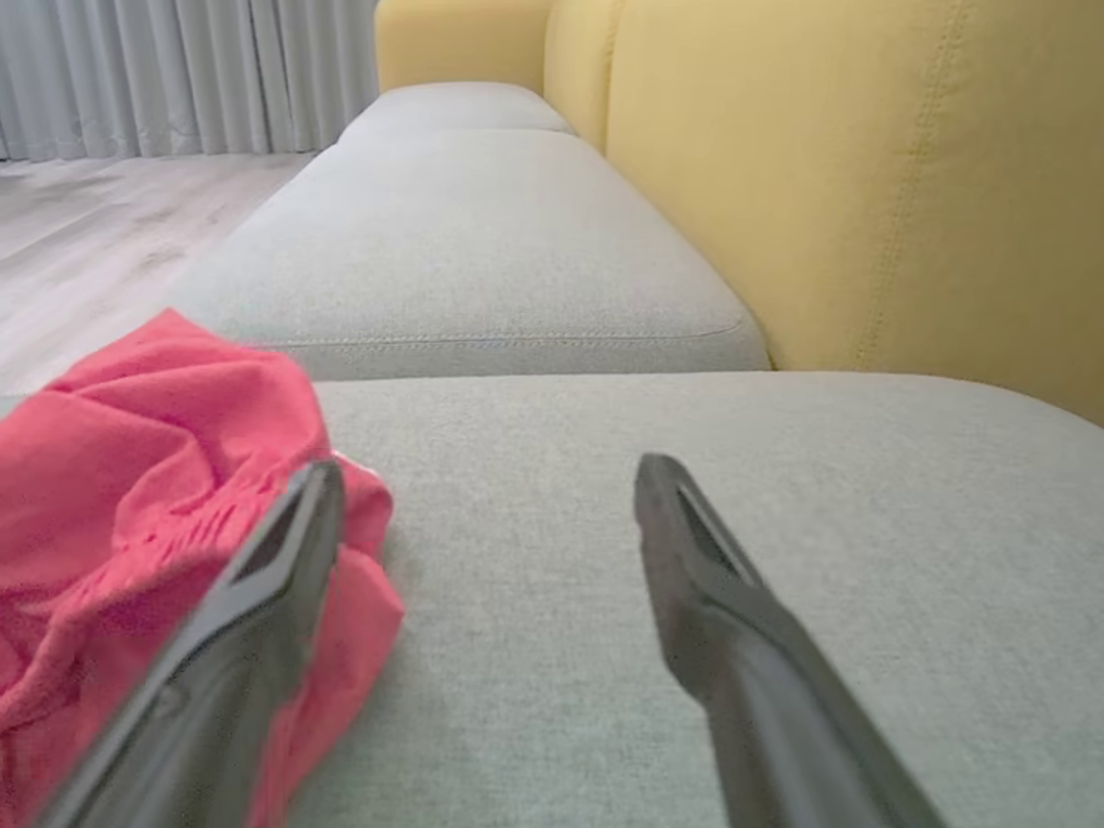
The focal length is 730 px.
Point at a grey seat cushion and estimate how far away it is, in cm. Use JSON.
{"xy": [454, 254], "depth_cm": 68.2}
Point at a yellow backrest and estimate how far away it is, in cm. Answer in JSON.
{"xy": [969, 76], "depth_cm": 45.9}
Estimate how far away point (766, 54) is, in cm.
68.2
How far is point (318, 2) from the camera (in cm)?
320.3
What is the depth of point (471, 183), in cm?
95.4
